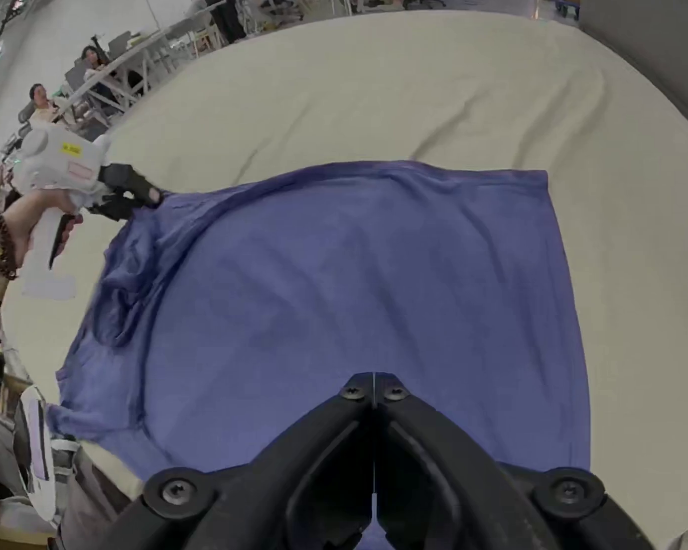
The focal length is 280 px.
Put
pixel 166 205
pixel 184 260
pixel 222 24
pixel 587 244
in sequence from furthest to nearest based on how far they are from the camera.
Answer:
pixel 222 24 > pixel 166 205 > pixel 184 260 > pixel 587 244

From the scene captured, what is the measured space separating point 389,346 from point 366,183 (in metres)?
0.17

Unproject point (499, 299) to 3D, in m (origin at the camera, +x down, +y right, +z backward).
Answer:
(0.021, 0.123, -0.202)

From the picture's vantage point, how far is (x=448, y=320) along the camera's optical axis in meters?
0.20

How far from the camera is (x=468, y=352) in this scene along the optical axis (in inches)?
7.44

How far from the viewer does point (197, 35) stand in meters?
3.23

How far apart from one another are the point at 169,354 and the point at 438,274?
10.46 inches

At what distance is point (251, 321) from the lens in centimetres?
24.2

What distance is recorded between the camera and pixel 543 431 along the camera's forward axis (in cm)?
14.5

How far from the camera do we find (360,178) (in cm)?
29.7

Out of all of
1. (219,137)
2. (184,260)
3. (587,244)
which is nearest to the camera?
(587,244)

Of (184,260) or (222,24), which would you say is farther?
(222,24)

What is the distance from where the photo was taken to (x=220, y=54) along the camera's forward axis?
949 millimetres

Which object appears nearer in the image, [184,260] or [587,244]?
[587,244]

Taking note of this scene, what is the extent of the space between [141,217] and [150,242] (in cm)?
8.1

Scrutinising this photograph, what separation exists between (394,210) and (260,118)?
0.34 m

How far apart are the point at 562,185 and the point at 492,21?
2.896 feet

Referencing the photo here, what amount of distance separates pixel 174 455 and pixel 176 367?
8.4 cm

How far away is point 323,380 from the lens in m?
0.20

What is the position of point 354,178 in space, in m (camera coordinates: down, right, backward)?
(-0.107, 0.011, -0.301)

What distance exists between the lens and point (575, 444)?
13.2cm

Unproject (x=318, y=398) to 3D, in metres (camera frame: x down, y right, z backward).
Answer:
(0.092, -0.021, -0.200)

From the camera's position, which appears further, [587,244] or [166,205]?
[166,205]
